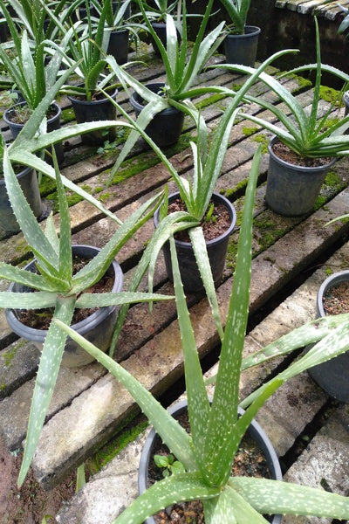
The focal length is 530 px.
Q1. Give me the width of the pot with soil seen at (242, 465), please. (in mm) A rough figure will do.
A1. approx. 209 millimetres

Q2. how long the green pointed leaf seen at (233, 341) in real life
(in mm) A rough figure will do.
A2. approx. 374 millimetres

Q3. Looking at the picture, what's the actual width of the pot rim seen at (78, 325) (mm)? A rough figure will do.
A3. approx. 204 millimetres

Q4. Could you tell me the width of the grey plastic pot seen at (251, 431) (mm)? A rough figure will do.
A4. approx. 195 millimetres

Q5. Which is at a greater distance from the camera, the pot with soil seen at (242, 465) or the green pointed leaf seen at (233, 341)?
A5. the pot with soil

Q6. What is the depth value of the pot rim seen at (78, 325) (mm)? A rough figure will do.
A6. approx. 887 millimetres

